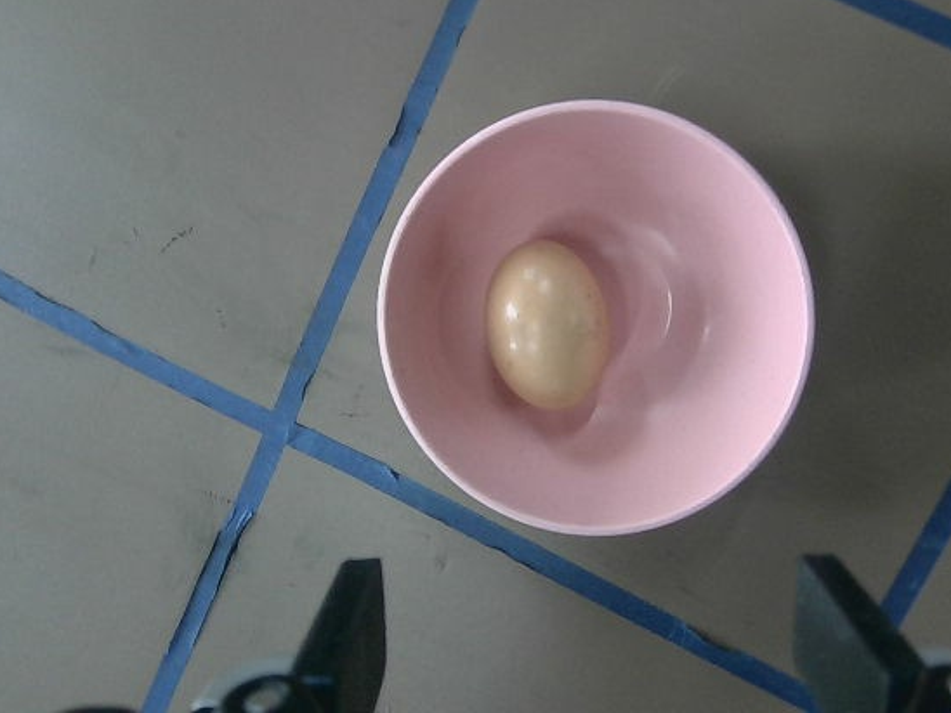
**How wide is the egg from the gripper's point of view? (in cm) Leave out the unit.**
4.2

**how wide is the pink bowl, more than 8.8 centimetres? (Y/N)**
Y

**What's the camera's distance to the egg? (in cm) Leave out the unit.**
27.0

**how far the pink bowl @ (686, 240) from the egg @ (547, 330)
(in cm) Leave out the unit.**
6.0

